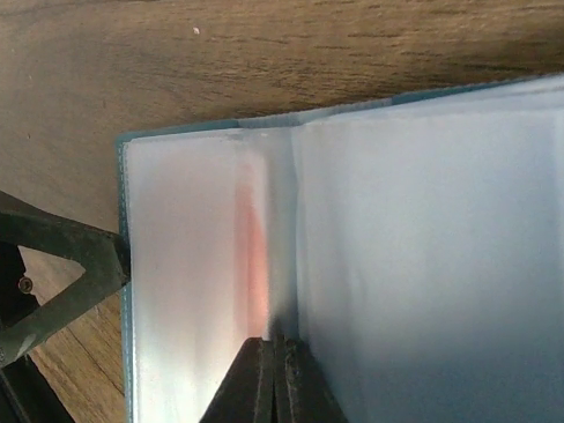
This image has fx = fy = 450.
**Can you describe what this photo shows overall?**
A blue-edged item with pale, translucent-looking panels, like an open wallet or card holder, lies on a brown wood-grain surface. A pinkish-red patch shows in its left panel. Dark gripper parts reach in from the left and bottom edges.

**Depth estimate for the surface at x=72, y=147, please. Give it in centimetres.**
18.1 cm

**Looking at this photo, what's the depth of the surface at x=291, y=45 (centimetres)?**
9.5 cm

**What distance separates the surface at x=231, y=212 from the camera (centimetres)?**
10.6 cm

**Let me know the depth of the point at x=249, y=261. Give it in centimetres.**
10.3 cm

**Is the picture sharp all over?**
No, it looks soft and somewhat blurry, especially over the pale panels.

